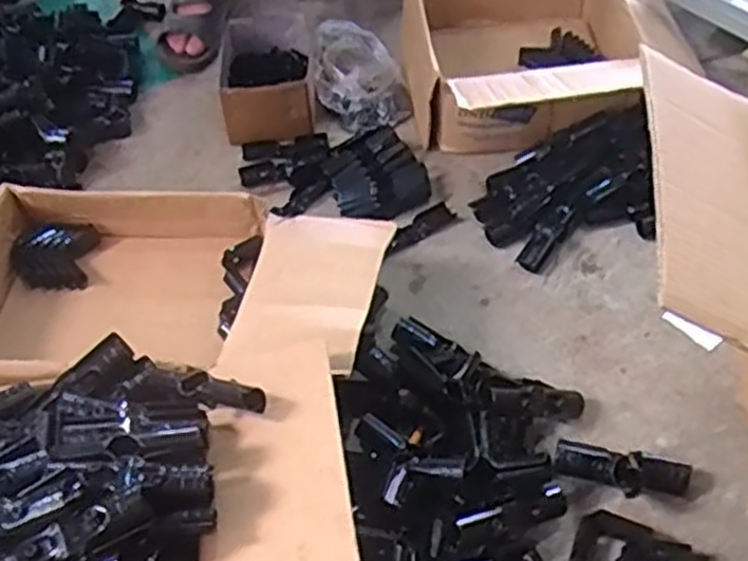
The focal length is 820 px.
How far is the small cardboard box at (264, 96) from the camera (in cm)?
127.4
